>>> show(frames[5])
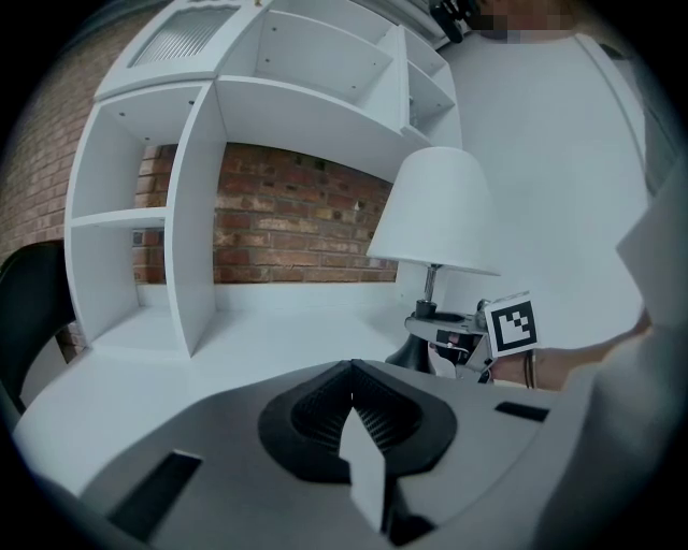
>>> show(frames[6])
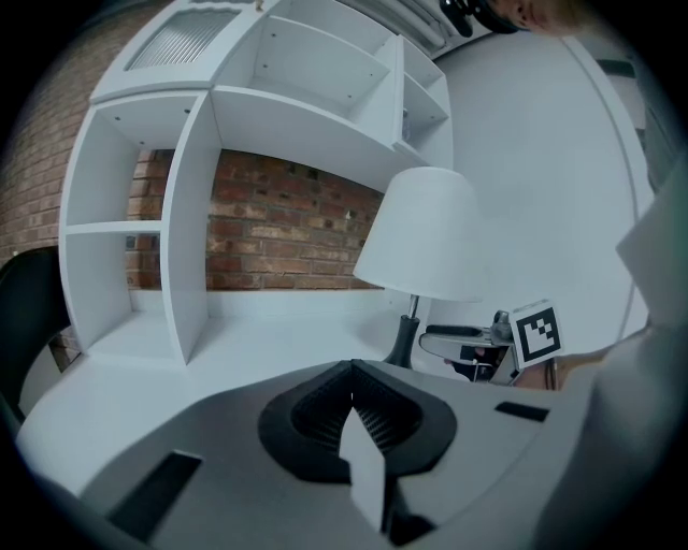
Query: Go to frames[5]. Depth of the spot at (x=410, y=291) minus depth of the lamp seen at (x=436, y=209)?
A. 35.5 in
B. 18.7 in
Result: B
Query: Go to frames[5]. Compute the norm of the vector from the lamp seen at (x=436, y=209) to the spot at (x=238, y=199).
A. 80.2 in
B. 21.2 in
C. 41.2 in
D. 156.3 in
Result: B
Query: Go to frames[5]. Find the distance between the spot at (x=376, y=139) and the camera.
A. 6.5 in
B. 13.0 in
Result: B
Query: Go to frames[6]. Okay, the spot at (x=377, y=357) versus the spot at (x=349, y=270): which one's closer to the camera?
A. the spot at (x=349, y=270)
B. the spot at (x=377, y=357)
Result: B
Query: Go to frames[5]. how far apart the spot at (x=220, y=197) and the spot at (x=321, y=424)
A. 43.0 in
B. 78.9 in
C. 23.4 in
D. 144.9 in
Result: C
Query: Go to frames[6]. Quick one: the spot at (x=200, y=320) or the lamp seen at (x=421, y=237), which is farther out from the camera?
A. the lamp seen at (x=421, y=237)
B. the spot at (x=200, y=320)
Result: B
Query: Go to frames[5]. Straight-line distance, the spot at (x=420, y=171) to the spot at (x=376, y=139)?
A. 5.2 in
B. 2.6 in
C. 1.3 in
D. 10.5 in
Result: D
